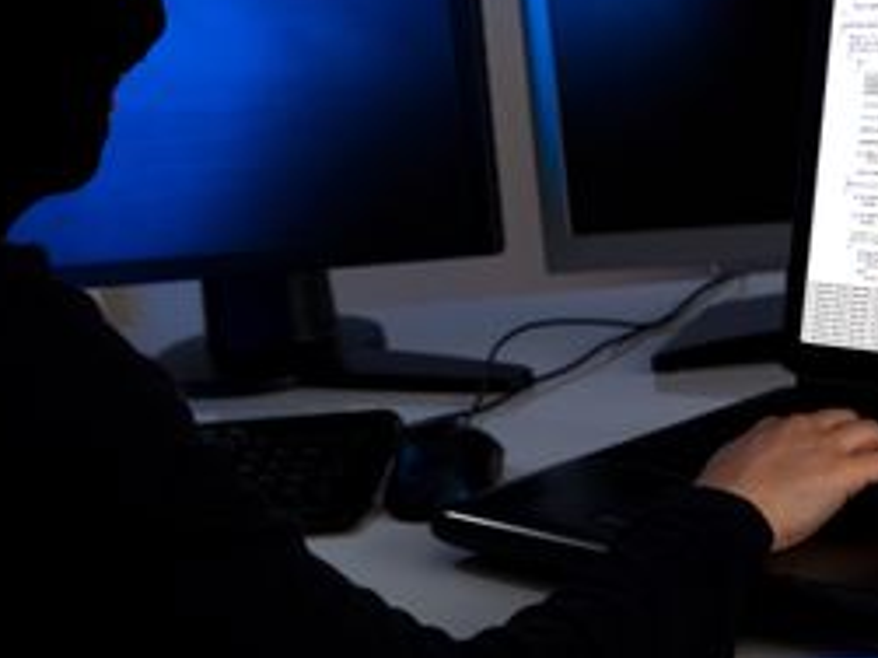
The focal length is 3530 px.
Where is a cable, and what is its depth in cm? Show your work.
Position in the image: (585, 355)
Endpoints: (428, 421), (739, 274)
Size in pixels = sqrt((739 - 428)^2 + (421 - 274)^2) = 344 px
True size ≈ 23.3 cm
Distance = focal length * true size / size in pixels = 3530 * 23.3 / 344 = 239.1 cm
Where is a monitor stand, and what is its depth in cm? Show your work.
Position in the image: (309, 344)
Endpoints: (169, 348), (529, 376)
Size in pixels = sqrt((529 - 169)^2 + (376 - 348)^2) = 361 px
True size ≈ 24.4 cm
Distance = focal length * true size / size in pixels = 3530 * 24.4 / 361 = 238.6 cm
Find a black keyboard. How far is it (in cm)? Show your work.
Position in the image: (313, 463)
Endpoints: (201, 432), (386, 470)
Size in pixels = sqrt((386 - 201)^2 + (470 - 432)^2) = 189 px
True size ≈ 10.8 cm
Distance = focal length * true size / size in pixels = 3530 * 10.8 / 189 = 201.7 cm
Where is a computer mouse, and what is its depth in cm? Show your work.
Position in the image: (439, 467)
Endpoints: (386, 498), (494, 439)
Size in pixels = sqrt((494 - 386)^2 + (498 - 439)^2) = 123 px
True size ≈ 6.8 cm
Distance = focal length * true size / size in pixels = 3530 * 6.8 / 123 = 195.2 cm
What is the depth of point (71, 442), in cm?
149.1
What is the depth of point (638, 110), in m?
2.285
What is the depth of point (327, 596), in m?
1.543
